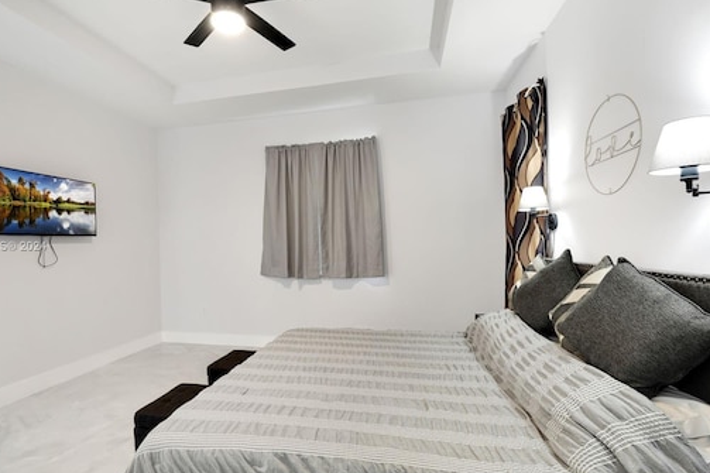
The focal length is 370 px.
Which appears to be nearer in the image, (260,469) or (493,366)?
(260,469)

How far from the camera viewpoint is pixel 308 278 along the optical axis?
4.19 meters

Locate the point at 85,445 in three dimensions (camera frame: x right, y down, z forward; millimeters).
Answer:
(-1587, 1230, 1994)

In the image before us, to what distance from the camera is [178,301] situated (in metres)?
4.42

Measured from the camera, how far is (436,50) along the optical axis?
3223mm

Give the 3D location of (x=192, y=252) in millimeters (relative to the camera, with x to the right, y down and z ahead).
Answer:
(-2030, 197, 4424)

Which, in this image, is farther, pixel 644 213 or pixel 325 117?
pixel 325 117

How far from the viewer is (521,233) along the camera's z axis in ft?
10.5

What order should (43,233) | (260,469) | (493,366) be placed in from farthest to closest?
(43,233) > (493,366) > (260,469)

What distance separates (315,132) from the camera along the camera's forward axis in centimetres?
422

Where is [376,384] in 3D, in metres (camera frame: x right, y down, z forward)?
(0.08, 0.62, 1.54)

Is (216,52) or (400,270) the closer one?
(216,52)

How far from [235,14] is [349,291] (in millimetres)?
2859

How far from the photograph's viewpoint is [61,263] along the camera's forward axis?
10.2ft

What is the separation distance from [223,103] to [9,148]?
6.12 feet

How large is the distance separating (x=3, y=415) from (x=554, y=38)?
15.0 ft

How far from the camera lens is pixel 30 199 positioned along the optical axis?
9.01ft

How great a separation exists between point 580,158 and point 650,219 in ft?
2.36

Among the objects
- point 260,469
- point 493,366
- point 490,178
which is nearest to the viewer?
point 260,469

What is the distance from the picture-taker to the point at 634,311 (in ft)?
4.08

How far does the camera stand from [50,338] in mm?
2946

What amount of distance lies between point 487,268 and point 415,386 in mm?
2687

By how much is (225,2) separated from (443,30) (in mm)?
1611
